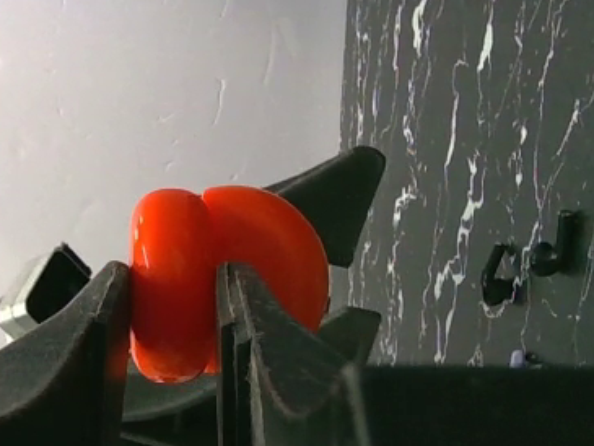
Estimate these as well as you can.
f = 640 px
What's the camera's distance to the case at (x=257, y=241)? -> Roughly 152 mm.
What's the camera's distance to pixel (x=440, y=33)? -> Roughly 444 mm.
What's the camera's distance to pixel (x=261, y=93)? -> Roughly 769 mm.
